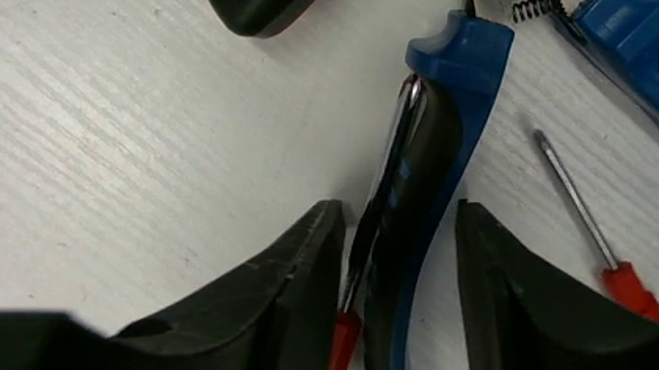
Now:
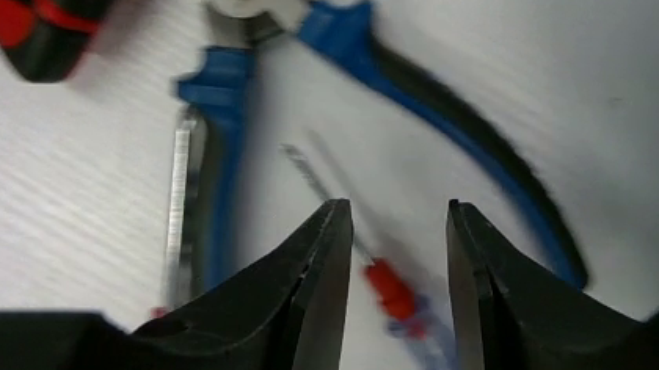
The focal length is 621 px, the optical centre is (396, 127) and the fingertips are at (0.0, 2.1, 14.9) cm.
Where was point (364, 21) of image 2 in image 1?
out of view
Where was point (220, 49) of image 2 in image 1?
[475, 19]
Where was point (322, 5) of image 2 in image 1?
out of view
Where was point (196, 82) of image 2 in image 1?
[440, 55]
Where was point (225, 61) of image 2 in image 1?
[478, 35]
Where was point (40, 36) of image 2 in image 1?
out of view
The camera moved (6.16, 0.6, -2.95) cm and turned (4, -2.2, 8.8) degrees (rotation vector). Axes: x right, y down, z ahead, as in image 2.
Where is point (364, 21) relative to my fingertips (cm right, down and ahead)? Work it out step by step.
Same point in image 1: out of view, so can't triangulate
Depth by eye ≈ 15.1 cm
Right of the camera = (x - centre x) · depth / focal length = (364 - 396) · 15.1 / 621 = -0.8 cm
Down from the camera = (y - centre y) · depth / focal length = (21 - 127) · 15.1 / 621 = -2.6 cm
Offset = (right, down, depth) - fingertips = (-0.8, -2.6, 15.1) - (0.0, 2.1, 14.9) = (-0.8, -4.7, 0.2) cm
Would the fingertips close on that exact spot? no
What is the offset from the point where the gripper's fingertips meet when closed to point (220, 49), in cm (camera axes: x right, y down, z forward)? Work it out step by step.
Same point in image 1: (475, 19)
Lens distortion: small
With the camera's turn undone = (475, 19) rotated by (-4, 2.2, -8.8) degrees = (484, 50)
Shift in x = 484 - 220 = 264 px
Pixels from centre = 484 - 396 = 88 px
Depth = (focal length · move right - pixels from centre · move ahead) / shift = (621 · 6.16 - 88 · (-2.95)) / 264 = (3825.36 - (-259.6)) / 264 = 4084.96 / 264 = 15.5 cm
Right of the camera = (x - centre x) · depth / focal length = (220 - 396) · 15.5 / 621 = -4.4 cm
Down from the camera = (y - centre y) · depth / focal length = (49 - 127) · 15.5 / 621 = -1.9 cm
Offset = (right, down, depth) - fingertips = (-4.4, -1.9, 15.5) - (0.0, 2.1, 14.9) = (-4.4, -4.0, 0.6) cm
Would the fingertips close on that exact spot? no
